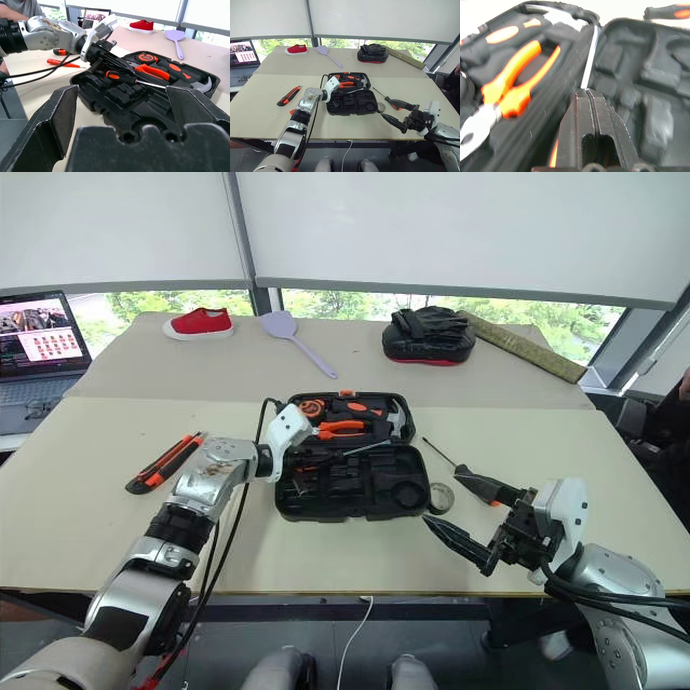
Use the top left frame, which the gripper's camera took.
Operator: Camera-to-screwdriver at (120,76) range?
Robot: approximately 326 mm
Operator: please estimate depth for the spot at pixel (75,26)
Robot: approximately 308 mm
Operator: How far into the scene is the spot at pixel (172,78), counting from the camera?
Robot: approximately 329 mm
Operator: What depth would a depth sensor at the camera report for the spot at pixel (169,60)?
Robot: approximately 397 mm
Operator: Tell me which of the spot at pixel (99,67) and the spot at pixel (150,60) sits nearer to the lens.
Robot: the spot at pixel (99,67)
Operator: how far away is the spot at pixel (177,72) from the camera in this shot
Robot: approximately 343 mm
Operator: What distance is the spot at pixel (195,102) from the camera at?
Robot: approximately 68 mm
